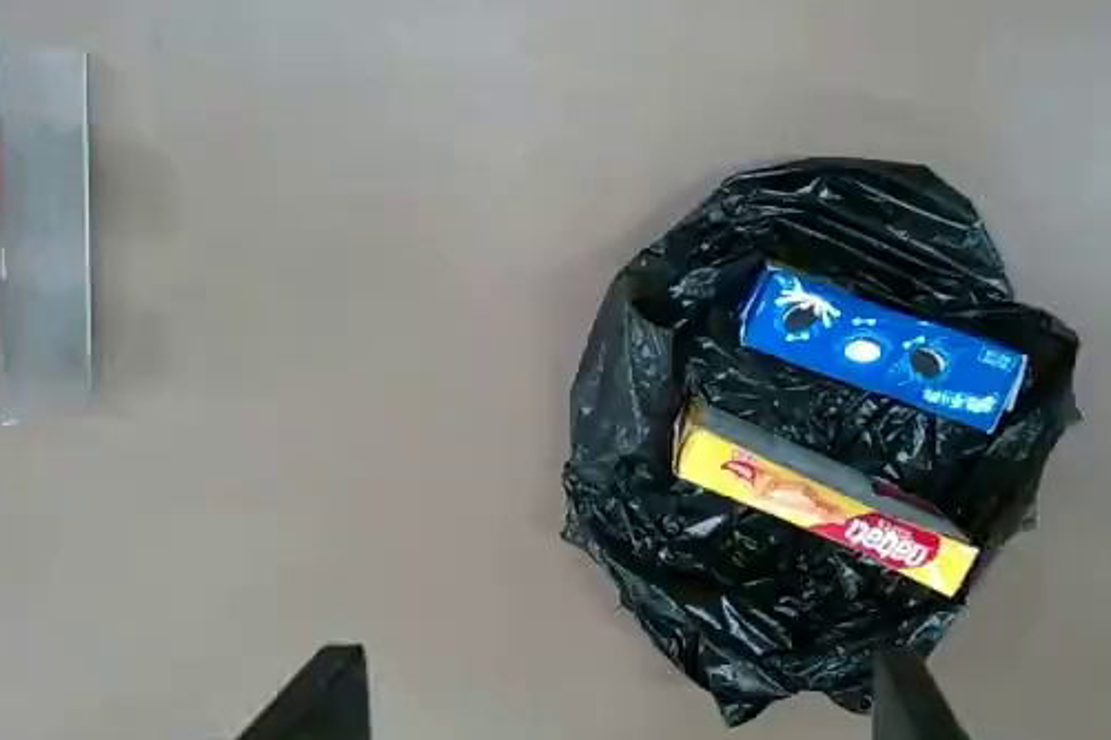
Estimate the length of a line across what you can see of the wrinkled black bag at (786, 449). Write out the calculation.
Actual size: about 33.8 cm
Opposite edges: (623, 602), (996, 255)
Size in pixels = sqrt((996 - 623)^2 + (602 - 255)^2) = 509 px
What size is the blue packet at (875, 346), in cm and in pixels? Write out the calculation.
Actual size: about 18.2 cm
Opposite edges: (749, 300), (1015, 398)
Size in pixels = sqrt((1015 - 749)^2 + (398 - 300)^2) = 283 px
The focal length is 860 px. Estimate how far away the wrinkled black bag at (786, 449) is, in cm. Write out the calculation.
Depth = focal length * actual size / size in pixels = 860 * 33.8 / 509 = 57.1 cm
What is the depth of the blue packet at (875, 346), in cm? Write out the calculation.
Depth = focal length * actual size / size in pixels = 860 * 18.2 / 283 = 55.3 cm
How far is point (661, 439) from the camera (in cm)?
56.5
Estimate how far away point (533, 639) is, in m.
0.659
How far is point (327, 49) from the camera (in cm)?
54.4
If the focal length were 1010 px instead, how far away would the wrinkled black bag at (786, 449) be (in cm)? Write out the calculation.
Depth = focal length * actual size / size in pixels = 1010 * 33.8 / 509 = 67.1 cm
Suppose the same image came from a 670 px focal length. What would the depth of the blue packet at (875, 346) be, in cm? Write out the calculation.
Depth = focal length * actual size / size in pixels = 670 * 18.2 / 283 = 43.1 cm
